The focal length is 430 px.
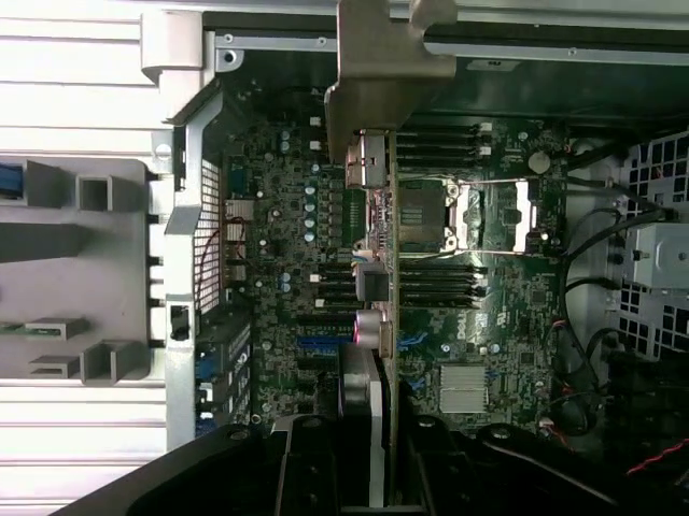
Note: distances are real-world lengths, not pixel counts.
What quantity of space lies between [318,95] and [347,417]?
282 millimetres

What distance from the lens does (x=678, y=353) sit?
33.2 cm

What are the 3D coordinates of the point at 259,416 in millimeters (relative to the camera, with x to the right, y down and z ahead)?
(-77, 143, 391)

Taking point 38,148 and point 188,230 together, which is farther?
point 38,148

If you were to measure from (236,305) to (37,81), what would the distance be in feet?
0.907

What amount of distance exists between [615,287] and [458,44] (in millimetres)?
297

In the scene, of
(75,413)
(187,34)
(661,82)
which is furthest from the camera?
(75,413)

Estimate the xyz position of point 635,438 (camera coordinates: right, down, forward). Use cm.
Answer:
(23.0, 13.8, 33.0)

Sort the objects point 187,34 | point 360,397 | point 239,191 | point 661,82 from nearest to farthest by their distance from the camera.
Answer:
point 360,397 → point 187,34 → point 661,82 → point 239,191

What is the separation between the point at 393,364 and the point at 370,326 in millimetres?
22

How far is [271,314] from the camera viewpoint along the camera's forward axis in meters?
0.385

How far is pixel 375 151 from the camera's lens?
0.404ft

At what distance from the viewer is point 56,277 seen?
39.0 cm

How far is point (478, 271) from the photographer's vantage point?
38.5 cm

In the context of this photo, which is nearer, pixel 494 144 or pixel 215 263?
pixel 215 263

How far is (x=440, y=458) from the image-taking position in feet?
0.292

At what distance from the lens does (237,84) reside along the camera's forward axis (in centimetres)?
27.0

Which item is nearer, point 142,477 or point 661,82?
point 142,477

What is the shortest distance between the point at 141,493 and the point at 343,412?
53 millimetres

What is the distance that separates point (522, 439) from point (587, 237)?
0.352m

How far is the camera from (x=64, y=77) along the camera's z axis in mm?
383

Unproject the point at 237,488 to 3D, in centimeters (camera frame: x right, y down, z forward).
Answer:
(-2.4, 5.1, 9.6)

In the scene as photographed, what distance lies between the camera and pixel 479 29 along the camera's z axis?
0.743ft
